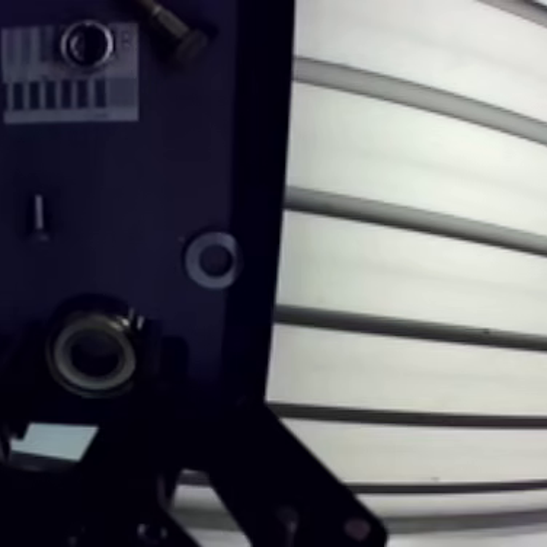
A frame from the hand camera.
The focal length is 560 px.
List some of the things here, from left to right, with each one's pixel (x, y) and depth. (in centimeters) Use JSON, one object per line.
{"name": "small metal bolt", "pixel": [37, 221], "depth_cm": 20.3}
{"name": "dark metal bolt", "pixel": [186, 42], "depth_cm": 16.6}
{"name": "metal washer", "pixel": [192, 255], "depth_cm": 21.2}

